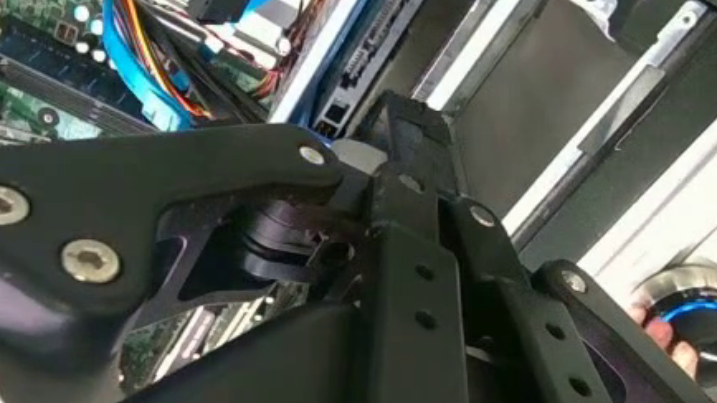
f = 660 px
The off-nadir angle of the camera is 33°.
